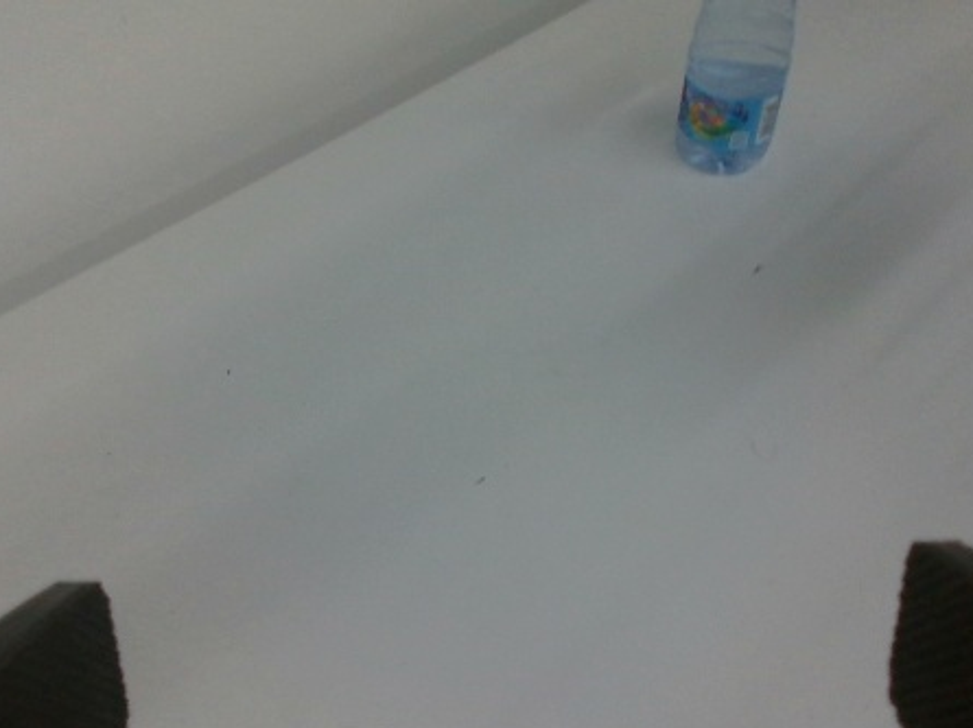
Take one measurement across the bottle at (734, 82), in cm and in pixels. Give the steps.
Actual size ≈ 6.1 cm
Edges: (687, 75), (782, 91)
Size in the image = √((782 − 687)² + (91 − 75)²) = 96 px
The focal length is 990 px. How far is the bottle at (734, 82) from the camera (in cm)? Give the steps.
Depth = focal length × actual size / size in the image = 990 × 6.1 / 96 = 62.9 cm
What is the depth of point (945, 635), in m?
0.107
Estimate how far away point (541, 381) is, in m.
0.546
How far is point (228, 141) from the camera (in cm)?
71.2
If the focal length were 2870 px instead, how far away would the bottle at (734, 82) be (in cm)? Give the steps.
Depth = focal length × actual size / size in the image = 2870 × 6.1 / 96 = 182.4 cm
